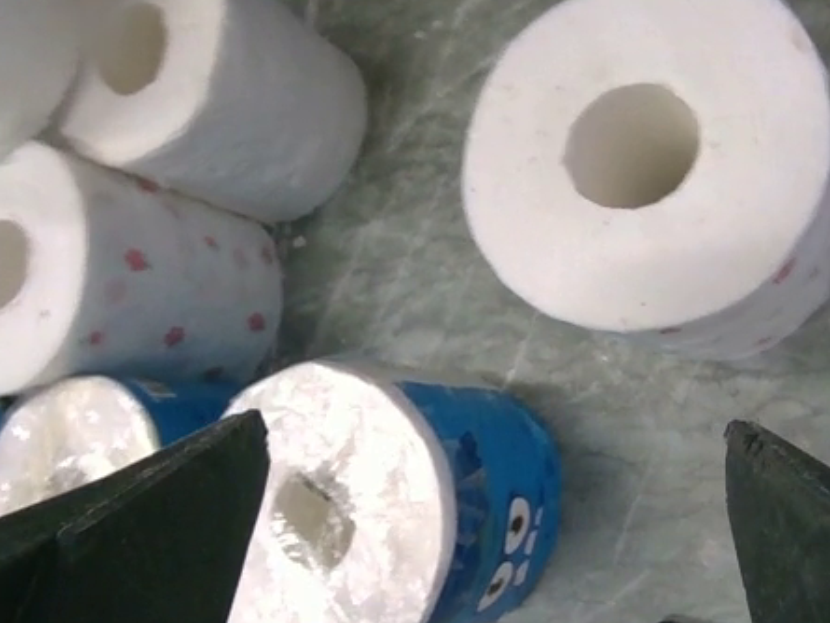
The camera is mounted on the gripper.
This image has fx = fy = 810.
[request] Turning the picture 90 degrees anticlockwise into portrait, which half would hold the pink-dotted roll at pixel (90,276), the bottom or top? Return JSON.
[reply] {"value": "bottom"}
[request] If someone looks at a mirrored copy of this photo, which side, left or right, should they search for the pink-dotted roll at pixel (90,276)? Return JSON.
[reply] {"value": "right"}
